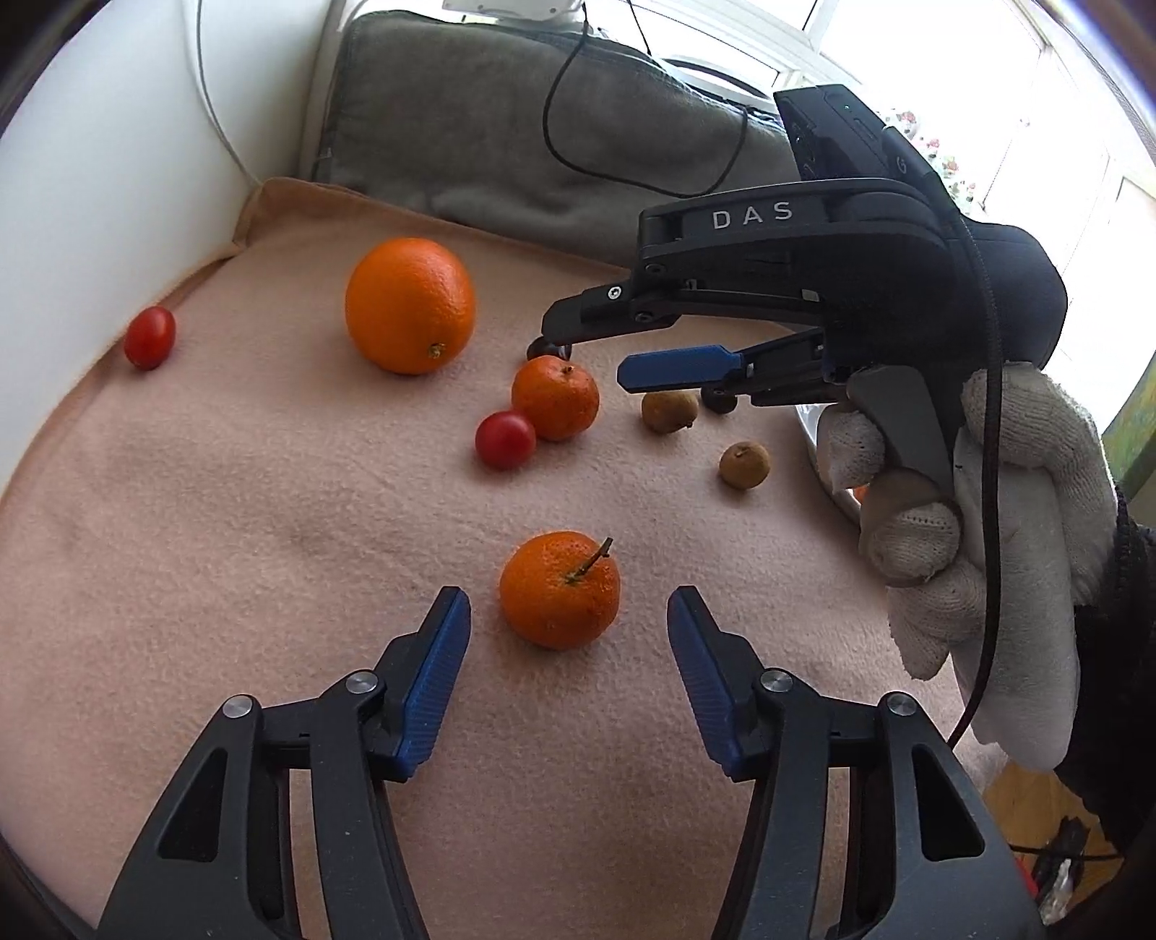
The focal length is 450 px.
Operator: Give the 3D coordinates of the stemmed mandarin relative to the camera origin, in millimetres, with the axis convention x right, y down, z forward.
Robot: (-3, 30, 121)
